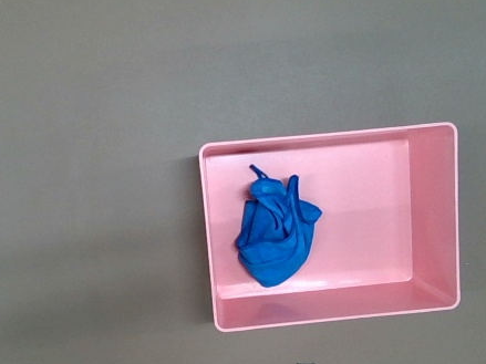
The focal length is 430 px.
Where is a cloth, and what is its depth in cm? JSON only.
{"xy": [275, 240], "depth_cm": 59.5}
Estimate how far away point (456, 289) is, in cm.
54.6
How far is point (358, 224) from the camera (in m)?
0.630
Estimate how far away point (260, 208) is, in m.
0.599
